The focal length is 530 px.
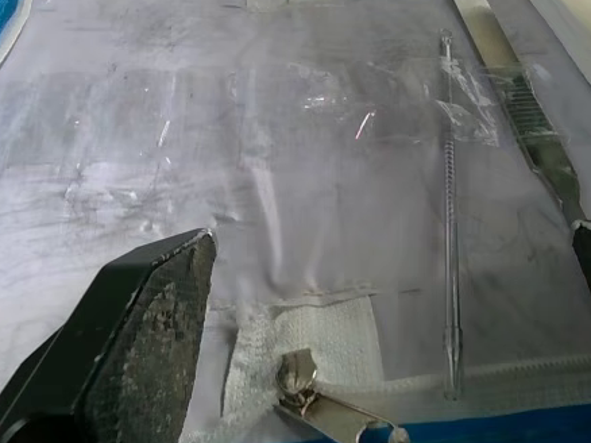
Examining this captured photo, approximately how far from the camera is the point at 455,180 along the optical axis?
0.384ft

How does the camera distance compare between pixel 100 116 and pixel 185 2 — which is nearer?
pixel 100 116

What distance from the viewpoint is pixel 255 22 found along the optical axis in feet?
0.534

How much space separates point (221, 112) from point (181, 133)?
1.1 cm

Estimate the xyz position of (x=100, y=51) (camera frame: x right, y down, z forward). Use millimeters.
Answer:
(-53, -46, 152)

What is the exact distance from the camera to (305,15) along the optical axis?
16.5 centimetres

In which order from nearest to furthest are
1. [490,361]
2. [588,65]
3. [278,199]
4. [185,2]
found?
1. [490,361]
2. [278,199]
3. [588,65]
4. [185,2]

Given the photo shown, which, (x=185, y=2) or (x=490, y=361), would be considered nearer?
(x=490, y=361)

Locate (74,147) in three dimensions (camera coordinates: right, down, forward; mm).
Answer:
(-50, -17, 127)

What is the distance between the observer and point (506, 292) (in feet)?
0.323

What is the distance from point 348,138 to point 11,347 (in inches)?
3.07

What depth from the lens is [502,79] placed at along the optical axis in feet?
0.460

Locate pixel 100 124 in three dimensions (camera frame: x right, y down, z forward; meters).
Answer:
(-0.046, -0.023, 0.132)

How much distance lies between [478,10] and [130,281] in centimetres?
14.3

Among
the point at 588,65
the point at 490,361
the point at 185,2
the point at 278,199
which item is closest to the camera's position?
the point at 490,361

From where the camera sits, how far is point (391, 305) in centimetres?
9.8

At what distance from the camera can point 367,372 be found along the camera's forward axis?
90 mm

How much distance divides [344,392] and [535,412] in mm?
30

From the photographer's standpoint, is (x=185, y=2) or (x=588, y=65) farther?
(x=185, y=2)

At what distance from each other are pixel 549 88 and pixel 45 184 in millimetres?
124

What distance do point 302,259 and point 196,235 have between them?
21mm

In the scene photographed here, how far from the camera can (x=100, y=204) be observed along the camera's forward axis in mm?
116

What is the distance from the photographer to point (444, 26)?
159 millimetres
